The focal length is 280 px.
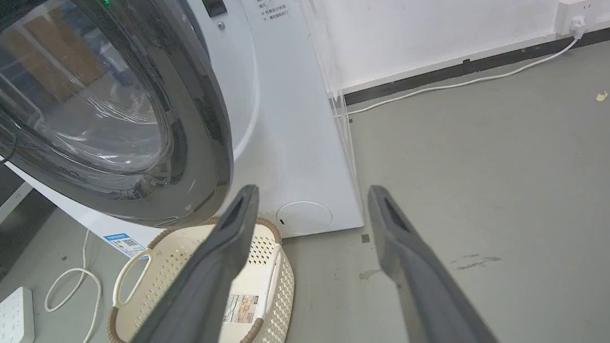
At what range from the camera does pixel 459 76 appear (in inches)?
34.43

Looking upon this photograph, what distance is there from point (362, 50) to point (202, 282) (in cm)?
90.3

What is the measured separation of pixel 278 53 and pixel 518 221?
53.0cm

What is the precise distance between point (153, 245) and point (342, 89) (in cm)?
72.4

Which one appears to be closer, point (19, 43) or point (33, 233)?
point (19, 43)

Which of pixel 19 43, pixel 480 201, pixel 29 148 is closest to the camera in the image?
pixel 19 43

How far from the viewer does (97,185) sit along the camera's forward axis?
1.457ft

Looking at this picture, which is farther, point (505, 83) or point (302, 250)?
point (505, 83)

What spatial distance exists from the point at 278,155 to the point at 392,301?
0.33 meters

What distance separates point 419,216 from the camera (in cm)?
58.8

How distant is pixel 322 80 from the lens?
35.9 centimetres

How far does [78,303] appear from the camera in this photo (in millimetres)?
711

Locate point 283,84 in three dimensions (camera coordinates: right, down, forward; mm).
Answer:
(-29, -114, 362)

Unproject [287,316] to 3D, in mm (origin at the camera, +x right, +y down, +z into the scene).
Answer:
(-33, 256, 479)

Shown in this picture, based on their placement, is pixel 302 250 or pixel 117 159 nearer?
pixel 117 159

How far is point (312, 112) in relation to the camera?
1.278 feet

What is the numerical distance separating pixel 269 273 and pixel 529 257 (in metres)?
0.45

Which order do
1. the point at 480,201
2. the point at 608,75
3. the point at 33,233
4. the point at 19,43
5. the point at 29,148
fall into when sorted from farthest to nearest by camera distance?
the point at 33,233 > the point at 608,75 > the point at 480,201 > the point at 29,148 > the point at 19,43

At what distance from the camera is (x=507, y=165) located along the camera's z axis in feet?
1.99

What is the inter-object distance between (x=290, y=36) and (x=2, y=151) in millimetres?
498

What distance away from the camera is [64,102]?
0.43 metres

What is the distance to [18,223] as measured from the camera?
1.12 meters

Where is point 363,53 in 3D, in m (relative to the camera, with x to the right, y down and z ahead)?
(0.180, -0.367, 0.859)
